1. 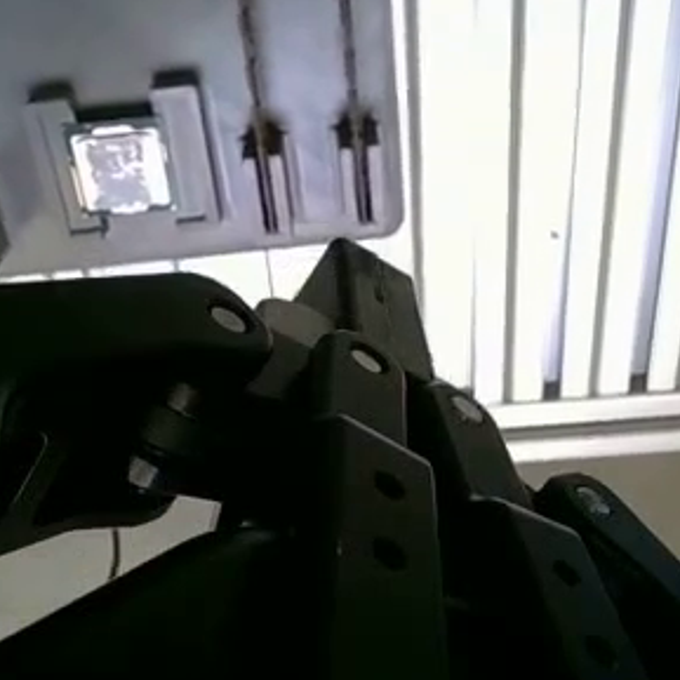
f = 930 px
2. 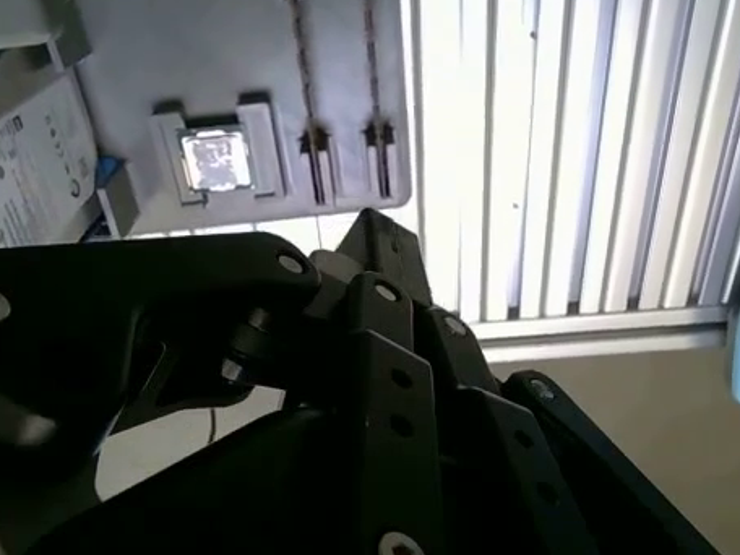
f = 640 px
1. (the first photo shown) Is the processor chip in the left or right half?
Left.
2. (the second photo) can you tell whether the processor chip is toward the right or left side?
Left.
